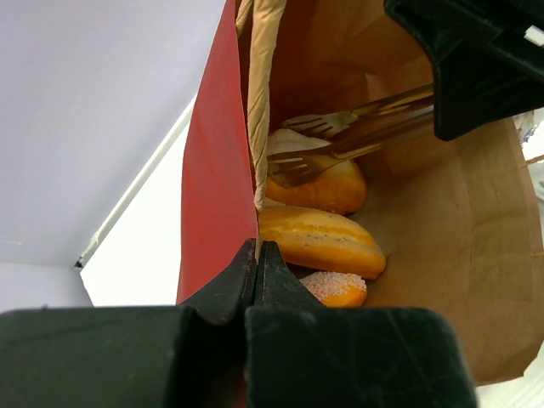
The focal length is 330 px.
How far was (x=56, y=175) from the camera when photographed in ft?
1.691

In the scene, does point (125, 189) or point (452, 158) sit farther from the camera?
point (125, 189)

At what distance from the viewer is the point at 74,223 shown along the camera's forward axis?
58.9 centimetres

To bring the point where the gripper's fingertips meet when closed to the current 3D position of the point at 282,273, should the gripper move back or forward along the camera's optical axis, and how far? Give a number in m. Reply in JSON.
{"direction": "back", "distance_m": 0.047}

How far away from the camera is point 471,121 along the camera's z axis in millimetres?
199

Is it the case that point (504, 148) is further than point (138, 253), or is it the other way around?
point (138, 253)

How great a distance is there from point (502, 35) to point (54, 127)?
52.8 cm

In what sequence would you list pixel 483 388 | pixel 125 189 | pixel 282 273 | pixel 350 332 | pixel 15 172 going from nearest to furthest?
1. pixel 350 332
2. pixel 282 273
3. pixel 483 388
4. pixel 15 172
5. pixel 125 189

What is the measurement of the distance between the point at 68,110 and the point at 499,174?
1.741 feet

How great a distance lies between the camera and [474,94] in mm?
180

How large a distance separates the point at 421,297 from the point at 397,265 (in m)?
0.037

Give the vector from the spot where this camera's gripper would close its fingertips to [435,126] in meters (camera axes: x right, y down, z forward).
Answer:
(0.112, -0.070, 0.067)

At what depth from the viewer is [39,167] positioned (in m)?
0.491

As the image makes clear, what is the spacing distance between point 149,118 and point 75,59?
0.458ft

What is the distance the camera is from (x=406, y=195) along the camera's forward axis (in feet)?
1.107

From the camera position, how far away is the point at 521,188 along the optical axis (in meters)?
0.271

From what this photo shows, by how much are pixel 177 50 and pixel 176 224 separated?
26.9cm

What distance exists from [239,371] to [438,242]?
0.289 m

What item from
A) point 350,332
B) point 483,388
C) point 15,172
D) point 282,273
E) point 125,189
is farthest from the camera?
point 125,189

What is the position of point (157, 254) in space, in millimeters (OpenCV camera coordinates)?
(-181, 71, 515)

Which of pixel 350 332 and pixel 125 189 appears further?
pixel 125 189

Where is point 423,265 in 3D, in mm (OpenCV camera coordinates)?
(137, 52, 303)

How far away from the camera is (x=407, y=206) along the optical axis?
334 mm

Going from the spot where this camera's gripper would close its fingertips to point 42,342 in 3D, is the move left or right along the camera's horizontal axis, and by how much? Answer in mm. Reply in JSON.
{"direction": "left", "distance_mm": 17}

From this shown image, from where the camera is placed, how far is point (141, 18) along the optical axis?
1.476 ft

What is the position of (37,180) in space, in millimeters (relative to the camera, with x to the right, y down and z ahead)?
(-361, -43, 502)

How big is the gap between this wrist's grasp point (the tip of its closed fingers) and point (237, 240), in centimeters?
1.2
